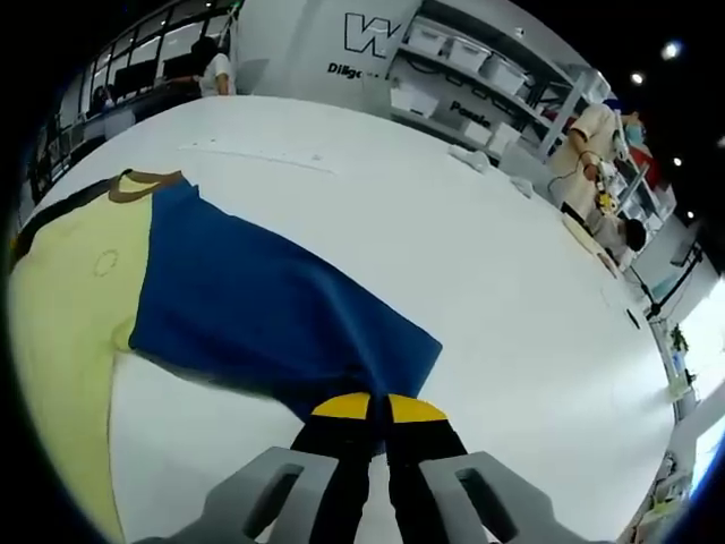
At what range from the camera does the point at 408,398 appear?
98mm

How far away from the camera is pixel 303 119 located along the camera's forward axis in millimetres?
463

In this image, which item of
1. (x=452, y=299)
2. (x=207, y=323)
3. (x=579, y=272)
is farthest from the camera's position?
(x=579, y=272)

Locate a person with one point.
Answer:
(595, 136)

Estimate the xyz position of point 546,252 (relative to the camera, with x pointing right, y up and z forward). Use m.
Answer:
(0.345, 0.065, 0.392)

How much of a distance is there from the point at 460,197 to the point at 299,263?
0.333 m

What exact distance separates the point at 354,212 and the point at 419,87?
7.882 ft

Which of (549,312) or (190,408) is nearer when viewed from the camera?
(190,408)

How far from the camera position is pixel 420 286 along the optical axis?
207 millimetres

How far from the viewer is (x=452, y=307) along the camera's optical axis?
203 mm

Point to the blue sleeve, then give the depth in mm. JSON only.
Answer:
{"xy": [261, 306], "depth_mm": 138}

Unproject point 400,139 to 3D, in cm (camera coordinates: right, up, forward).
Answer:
(6.5, 38.0, 54.7)

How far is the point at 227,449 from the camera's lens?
8.5cm

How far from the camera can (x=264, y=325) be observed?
0.430 feet

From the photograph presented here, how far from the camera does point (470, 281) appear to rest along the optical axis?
0.236m

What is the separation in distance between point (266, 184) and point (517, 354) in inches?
12.61

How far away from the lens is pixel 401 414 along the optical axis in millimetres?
85

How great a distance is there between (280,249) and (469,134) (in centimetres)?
214.7

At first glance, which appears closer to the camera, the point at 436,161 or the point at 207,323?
the point at 207,323
